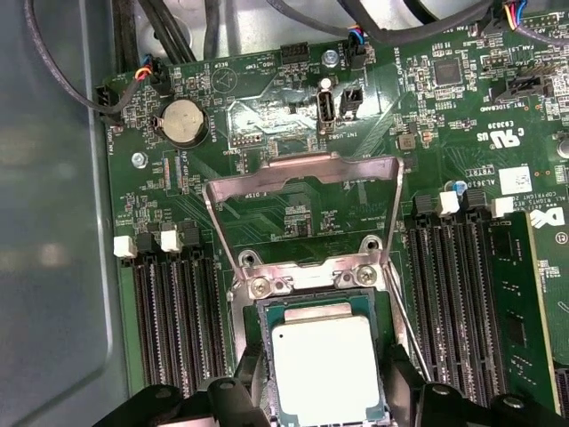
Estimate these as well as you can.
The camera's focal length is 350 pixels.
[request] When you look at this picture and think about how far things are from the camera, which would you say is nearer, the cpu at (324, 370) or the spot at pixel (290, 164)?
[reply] The spot at pixel (290, 164).
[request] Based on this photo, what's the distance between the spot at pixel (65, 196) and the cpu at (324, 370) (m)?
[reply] 0.127 m.
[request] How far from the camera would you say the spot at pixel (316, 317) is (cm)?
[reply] 15.1 cm.
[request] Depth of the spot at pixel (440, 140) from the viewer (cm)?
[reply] 15.7 cm.
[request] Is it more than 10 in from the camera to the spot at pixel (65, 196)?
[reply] No.
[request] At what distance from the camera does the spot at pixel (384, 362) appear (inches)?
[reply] 5.7 in.
